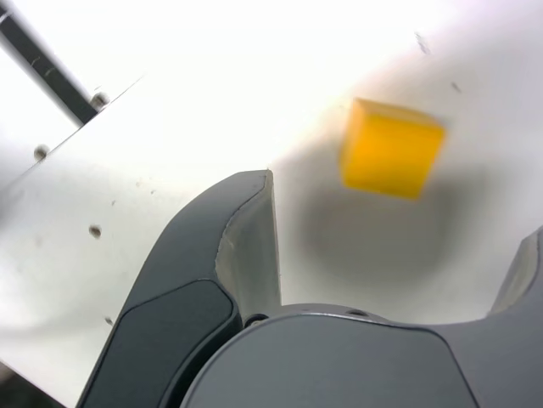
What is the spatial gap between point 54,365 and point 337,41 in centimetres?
40.9

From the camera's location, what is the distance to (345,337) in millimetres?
57

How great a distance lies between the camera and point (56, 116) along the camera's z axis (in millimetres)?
215

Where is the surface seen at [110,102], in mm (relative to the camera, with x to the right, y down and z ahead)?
(-100, -64, 208)

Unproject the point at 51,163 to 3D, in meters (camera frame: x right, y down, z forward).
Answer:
(-0.154, -0.029, 0.233)

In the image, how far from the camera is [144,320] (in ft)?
0.23

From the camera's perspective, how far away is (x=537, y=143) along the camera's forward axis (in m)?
0.20

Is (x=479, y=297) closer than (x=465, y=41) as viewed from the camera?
No

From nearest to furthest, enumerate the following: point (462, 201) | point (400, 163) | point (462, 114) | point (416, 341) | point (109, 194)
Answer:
point (416, 341) < point (400, 163) < point (462, 114) < point (462, 201) < point (109, 194)

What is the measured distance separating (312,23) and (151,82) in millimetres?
100

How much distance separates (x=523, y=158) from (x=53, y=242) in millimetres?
343

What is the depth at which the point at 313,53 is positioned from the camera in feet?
0.60

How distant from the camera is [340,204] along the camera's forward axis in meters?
0.23

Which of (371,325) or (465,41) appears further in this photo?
(465,41)

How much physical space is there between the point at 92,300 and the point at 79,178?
0.12 m

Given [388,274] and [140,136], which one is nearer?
[140,136]

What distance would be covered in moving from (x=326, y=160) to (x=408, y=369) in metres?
0.17

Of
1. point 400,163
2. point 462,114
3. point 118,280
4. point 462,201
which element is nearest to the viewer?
point 400,163

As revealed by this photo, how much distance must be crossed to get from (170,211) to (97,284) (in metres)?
0.11

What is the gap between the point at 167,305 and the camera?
0.07 m

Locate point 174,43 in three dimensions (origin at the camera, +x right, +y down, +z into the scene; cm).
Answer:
(-5.4, -9.2, 18.8)

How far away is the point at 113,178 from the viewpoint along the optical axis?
234 mm

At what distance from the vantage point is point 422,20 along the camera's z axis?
0.17 metres
